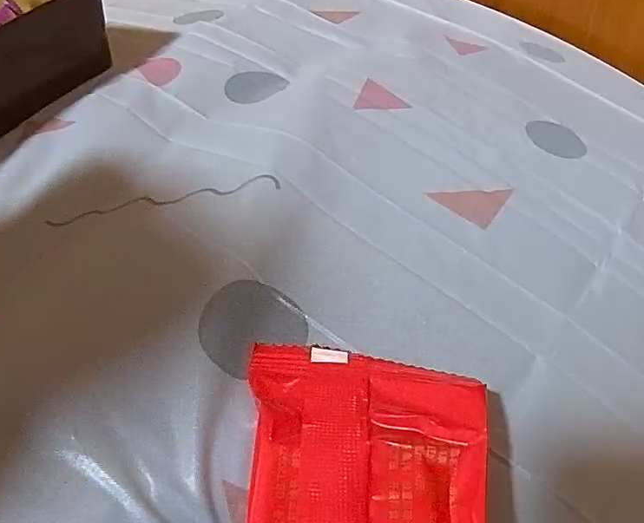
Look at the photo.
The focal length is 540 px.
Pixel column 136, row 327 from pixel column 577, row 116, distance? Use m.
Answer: About 0.234 meters
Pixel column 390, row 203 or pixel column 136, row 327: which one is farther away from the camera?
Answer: Pixel column 390, row 203
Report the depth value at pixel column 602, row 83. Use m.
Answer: About 0.291 meters
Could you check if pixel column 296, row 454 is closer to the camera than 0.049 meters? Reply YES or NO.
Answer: NO
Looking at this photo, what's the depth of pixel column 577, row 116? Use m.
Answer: About 0.254 meters
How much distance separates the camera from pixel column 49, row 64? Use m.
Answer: About 0.234 meters
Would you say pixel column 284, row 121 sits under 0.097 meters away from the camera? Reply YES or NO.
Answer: NO
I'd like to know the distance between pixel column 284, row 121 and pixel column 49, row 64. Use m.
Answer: About 0.129 meters
